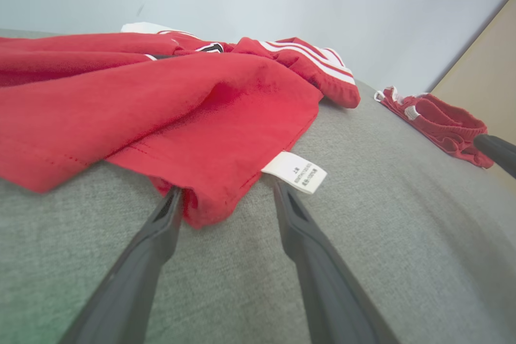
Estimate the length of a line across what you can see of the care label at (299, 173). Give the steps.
Physical size ≈ 3.2 cm
Opposite edges: (272, 160), (320, 184)
Apparent size = √((320 - 272)² + (184 - 160)²) = 54 px
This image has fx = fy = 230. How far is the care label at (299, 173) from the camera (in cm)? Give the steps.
Distance from the camera = focal length × physical size / apparent size = 230 × 3.2 / 54 = 13.6 cm
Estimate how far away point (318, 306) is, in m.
0.06
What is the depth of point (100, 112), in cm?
11.3
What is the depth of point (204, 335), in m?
0.08
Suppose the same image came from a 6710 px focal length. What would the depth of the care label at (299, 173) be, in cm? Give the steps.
Distance from the camera = focal length × physical size / apparent size = 6710 × 3.2 / 54 = 397.6 cm
